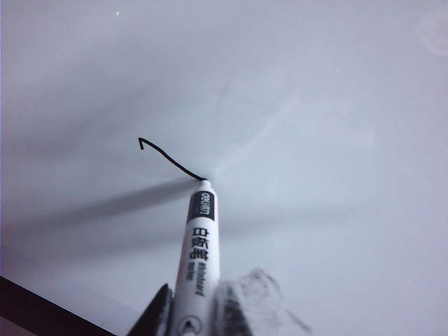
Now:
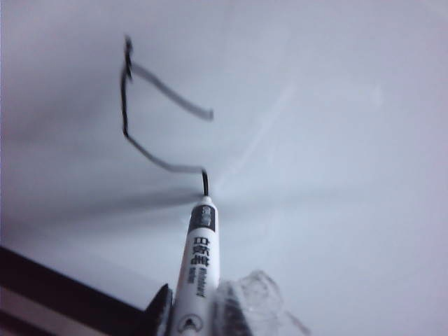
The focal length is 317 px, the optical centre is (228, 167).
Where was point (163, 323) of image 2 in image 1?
on the gripper
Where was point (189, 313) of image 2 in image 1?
on the gripper
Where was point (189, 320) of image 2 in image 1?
on the gripper
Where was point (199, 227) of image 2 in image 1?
moved
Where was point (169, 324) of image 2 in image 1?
on the gripper
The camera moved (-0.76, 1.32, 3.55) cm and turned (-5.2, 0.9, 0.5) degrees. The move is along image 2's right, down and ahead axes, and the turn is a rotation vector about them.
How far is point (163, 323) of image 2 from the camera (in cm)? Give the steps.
In image 1: it moves with the camera, so can't triangulate
Depth by eye ~ 7.8 cm
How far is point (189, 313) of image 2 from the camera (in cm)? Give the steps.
In image 1: it moves with the camera, so can't triangulate
Depth by eye ~ 8.1 cm
